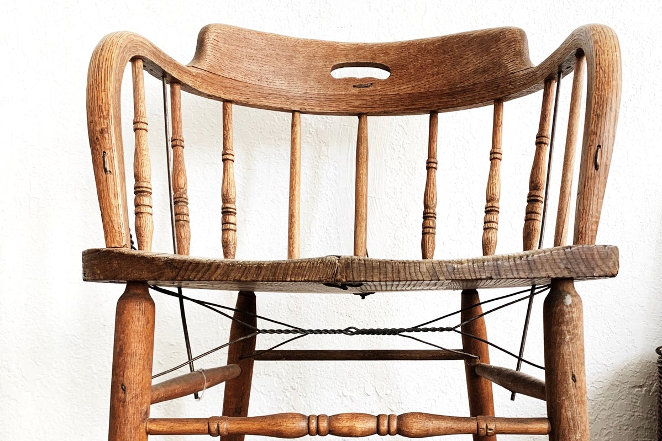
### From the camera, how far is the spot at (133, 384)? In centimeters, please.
Maybe 65.0 centimeters.

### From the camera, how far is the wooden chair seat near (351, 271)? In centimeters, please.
Maybe 60.4 centimeters.

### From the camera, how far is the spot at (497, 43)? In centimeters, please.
Maybe 90.8 centimeters.

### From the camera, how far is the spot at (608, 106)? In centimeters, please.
Maybe 64.5 centimeters.

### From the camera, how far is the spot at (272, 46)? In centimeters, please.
Maybe 94.3 centimeters.

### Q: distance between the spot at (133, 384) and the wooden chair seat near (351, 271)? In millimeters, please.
~245 millimeters

